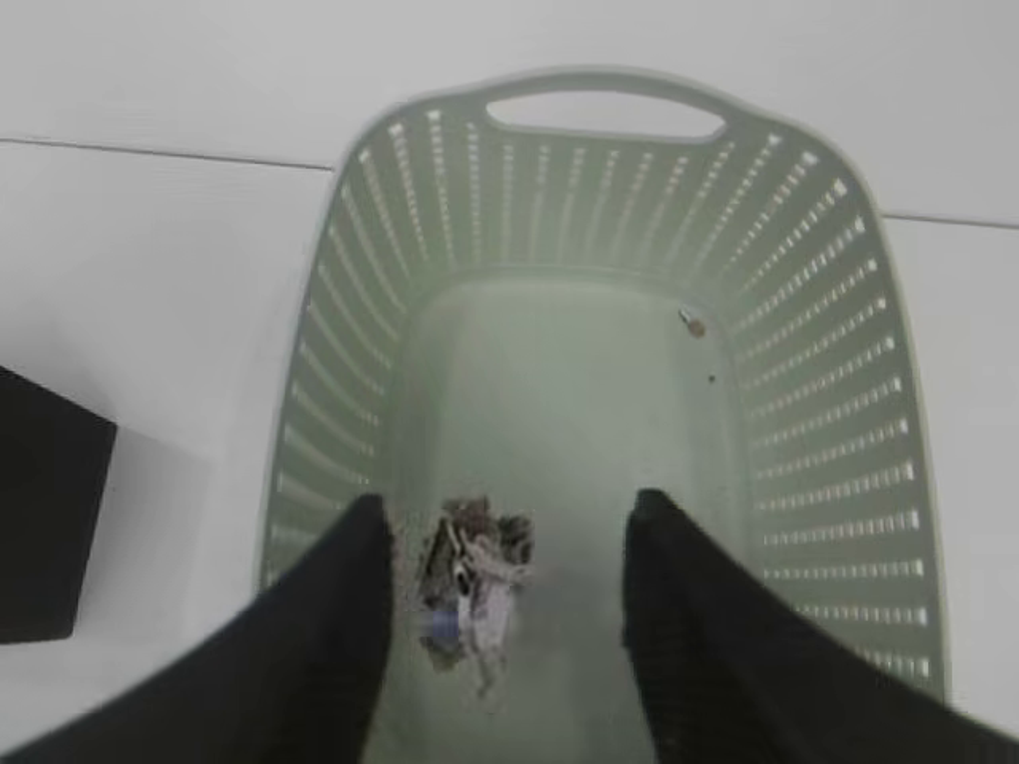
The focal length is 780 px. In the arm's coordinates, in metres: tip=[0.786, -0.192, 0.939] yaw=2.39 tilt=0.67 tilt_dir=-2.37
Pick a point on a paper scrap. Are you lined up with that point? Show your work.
Paper scrap: pixel (472, 589)
Where the gripper would land if lowered vertically: (482, 534)
Gap right in the picture ≈ -0.003 m
Gap up in the picture ≈ -0.018 m
Picture right, in the arm's axes = (cos(yaw), sin(yaw)) = (cos(2.39), sin(2.39)) = (-0.731, 0.683)
Picture up, in the arm's axes = (-sin(yaw), cos(yaw)) = (-0.683, -0.731)
Move = gap right · picture right + gap up · picture up = -0.003 · (-0.731, 0.683) + (-0.018) · (-0.683, -0.731) = (0.014, 0.011) m
New position = tip + move = (0.786, -0.192) + (0.014, 0.011) = (0.800, -0.181) m
Length of the move = √(0.014² + 0.011²) = 0.018 m
Lined up (within 0.02 m)? 0.018 < 0.02, so yes
